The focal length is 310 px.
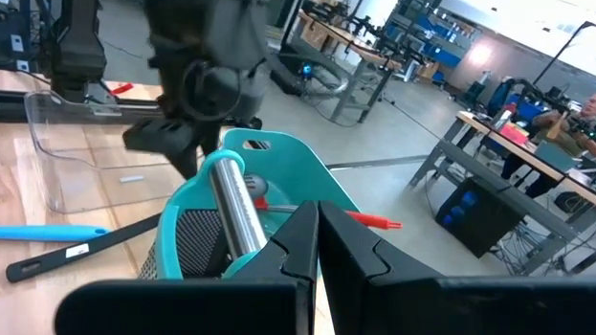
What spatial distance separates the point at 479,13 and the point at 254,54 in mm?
6300

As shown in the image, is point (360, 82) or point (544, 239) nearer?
point (544, 239)

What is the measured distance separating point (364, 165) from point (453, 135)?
83.1 cm

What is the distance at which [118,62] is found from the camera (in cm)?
255.4

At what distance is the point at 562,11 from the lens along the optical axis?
4580 mm

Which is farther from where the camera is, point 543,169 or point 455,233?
point 455,233

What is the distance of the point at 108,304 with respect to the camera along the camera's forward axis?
35 millimetres

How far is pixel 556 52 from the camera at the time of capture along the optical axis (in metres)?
4.698

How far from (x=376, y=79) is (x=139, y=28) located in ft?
9.187

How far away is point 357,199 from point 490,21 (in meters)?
4.627

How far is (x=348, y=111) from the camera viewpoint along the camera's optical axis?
13.505ft

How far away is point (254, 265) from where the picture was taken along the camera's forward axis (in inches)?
2.51

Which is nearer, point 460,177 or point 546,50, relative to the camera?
point 460,177

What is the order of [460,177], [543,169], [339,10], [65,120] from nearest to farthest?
[65,120] → [543,169] → [460,177] → [339,10]

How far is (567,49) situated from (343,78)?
11.807 ft

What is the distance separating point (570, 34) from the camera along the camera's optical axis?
4.584 m

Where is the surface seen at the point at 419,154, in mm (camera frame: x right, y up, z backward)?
(1532, 165, -3946)

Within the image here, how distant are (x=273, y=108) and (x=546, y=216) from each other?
2.521 meters

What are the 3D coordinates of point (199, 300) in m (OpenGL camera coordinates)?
(-0.011, -0.015, -0.035)

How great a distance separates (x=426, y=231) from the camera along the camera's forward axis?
2.544 meters

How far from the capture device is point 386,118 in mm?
4619

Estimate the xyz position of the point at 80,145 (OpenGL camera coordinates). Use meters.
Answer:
(-0.382, 0.039, -0.538)

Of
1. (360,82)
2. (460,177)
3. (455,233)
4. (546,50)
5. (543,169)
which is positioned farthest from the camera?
(546,50)
